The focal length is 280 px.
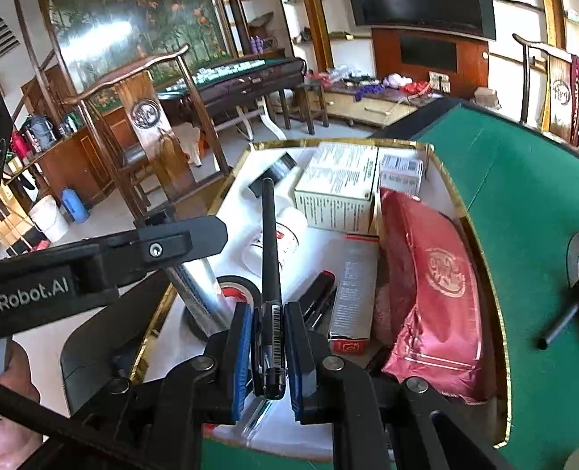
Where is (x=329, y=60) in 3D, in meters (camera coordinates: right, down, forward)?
(0.436, -1.736, 2.344)

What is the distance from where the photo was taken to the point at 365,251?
0.21 metres

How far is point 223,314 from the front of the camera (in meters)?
0.14

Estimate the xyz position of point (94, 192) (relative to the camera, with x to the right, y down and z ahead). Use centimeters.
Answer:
(-178.0, -41.3, 206.3)

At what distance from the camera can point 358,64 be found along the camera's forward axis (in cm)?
220.1

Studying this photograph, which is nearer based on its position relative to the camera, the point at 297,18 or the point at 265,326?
the point at 265,326

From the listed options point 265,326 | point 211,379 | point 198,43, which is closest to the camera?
point 211,379

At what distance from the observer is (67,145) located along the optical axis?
5.630 feet

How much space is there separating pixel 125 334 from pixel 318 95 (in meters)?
2.41

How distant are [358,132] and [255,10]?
2064mm

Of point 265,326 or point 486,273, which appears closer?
point 265,326

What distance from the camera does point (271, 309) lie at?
4.62 inches

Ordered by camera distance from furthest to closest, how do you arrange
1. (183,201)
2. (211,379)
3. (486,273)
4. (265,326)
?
(183,201) → (486,273) → (265,326) → (211,379)

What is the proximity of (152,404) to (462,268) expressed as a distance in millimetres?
180

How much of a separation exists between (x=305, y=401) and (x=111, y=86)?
918 millimetres

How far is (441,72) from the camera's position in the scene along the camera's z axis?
1.67 meters

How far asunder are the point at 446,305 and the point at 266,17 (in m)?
3.44

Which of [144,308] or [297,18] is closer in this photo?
[144,308]

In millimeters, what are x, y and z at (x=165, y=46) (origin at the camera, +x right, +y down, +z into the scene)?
(-1196, -1928, 2087)

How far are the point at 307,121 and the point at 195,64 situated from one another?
1416 mm

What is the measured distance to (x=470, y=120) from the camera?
0.44m

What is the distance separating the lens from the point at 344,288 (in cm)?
18.6

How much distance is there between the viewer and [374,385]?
0.241 feet
